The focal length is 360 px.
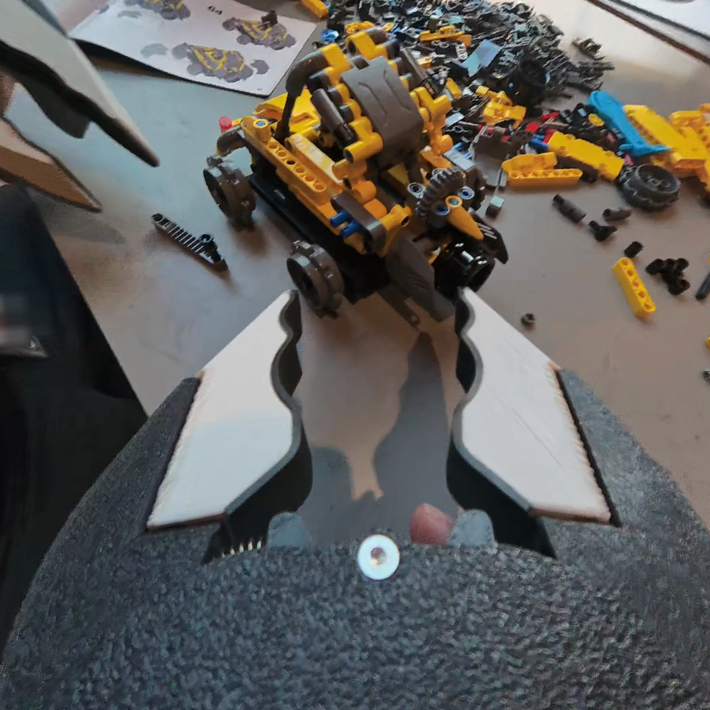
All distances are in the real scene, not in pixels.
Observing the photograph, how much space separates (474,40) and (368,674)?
1.465 feet

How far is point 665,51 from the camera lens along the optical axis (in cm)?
32.8

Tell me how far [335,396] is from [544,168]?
0.745 feet

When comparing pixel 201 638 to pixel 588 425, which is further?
pixel 588 425

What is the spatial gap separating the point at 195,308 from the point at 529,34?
15.96 inches

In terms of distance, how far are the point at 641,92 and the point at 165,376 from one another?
0.457 meters

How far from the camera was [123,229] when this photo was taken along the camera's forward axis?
0.732 ft

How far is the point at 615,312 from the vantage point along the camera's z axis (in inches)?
8.01

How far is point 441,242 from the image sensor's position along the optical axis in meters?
0.164

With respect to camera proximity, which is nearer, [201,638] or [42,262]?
[201,638]

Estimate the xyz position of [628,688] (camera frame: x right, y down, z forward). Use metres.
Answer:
(0.031, 0.037, 0.041)

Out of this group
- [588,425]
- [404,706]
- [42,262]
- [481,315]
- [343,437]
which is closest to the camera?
[404,706]

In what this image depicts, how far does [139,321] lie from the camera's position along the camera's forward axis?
199 mm

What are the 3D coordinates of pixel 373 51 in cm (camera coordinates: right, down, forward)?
(0.9, -13.5, 14.8)

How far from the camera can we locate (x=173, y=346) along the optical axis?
193 mm

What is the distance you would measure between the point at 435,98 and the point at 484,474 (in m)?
0.165

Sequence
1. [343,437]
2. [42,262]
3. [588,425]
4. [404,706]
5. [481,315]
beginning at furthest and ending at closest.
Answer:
[42,262] > [343,437] > [481,315] > [588,425] > [404,706]

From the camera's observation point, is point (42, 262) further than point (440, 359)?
Yes

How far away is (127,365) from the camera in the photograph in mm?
189

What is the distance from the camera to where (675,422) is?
0.178m

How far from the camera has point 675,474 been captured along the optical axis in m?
0.168

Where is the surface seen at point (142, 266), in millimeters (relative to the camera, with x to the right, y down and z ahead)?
(-121, -53, 213)

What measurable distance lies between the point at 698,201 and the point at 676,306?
0.110 m
